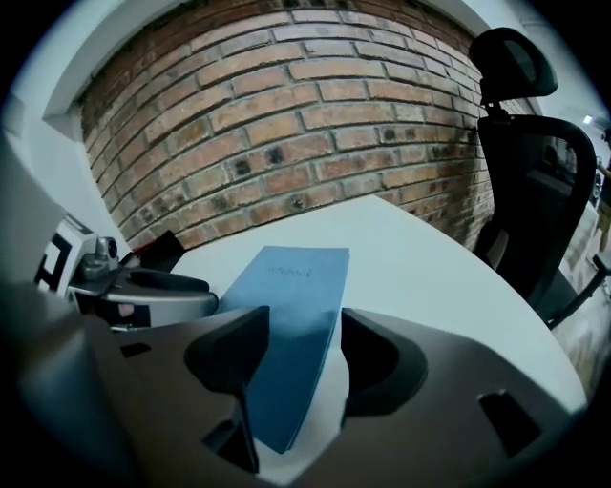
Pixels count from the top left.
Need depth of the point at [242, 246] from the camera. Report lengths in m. 0.291 m, roughly.
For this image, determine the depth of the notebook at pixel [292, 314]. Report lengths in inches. 5.3 in from the camera.
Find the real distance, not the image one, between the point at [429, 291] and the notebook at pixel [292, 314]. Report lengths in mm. approx 143 mm
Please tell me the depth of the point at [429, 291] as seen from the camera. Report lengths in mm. The camera is 117 mm from the point at [429, 291].
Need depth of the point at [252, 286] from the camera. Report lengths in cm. Somewhere near 18.2 cm.
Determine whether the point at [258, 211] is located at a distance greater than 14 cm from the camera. Yes
